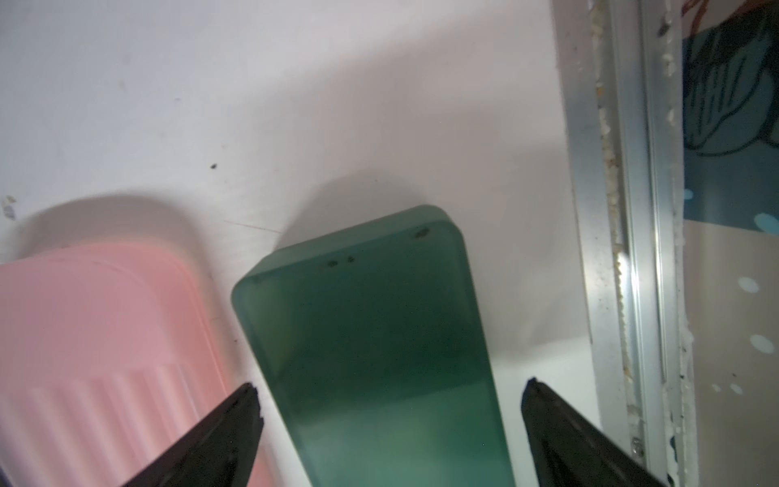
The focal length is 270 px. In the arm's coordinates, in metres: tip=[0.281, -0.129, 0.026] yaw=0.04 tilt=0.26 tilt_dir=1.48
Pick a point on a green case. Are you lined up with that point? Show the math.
Green case: at (371, 337)
Where the gripper would land: (390, 366)
Error right in the image ≈ -0.007 m
Error up in the image ≈ 0.026 m
Image right, in the arm's axes = (cos(yaw), sin(yaw)) = (cos(0.04), sin(0.04)) = (0.999, 0.040)
Image up, in the arm's axes = (-sin(yaw), cos(yaw)) = (-0.040, 0.999)
Move = error right * image right + error up * image up = -0.007 * (0.999, 0.040) + 0.026 * (-0.040, 0.999) = (-0.008, 0.026) m
New position = tip + move = (0.281, -0.129) + (-0.008, 0.026) = (0.273, -0.103) m
Length of the move = sqrt((-0.008)^2 + 0.026^2) = 0.027 m
Lined up (within 0.02 m)? 0.027 >= 0.02, so no
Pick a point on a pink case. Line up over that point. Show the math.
Pink case: at (97, 320)
Where the gripper would land: (390, 366)
Error right in the image ≈ -0.102 m
Error up in the image ≈ 0.023 m
Image right, in the arm's axes = (cos(yaw), sin(yaw)) = (cos(0.04), sin(0.04)) = (0.999, 0.040)
Image up, in the arm's axes = (-sin(yaw), cos(yaw)) = (-0.040, 0.999)
Move = error right * image right + error up * image up = -0.102 * (0.999, 0.040) + 0.023 * (-0.040, 0.999) = (-0.103, 0.019) m
New position = tip + move = (0.281, -0.129) + (-0.103, 0.019) = (0.178, -0.110) m
Length of the move = sqrt((-0.103)^2 + 0.019^2) = 0.105 m
Lined up already (within 0.02 m)? 0.105 >= 0.02, so no
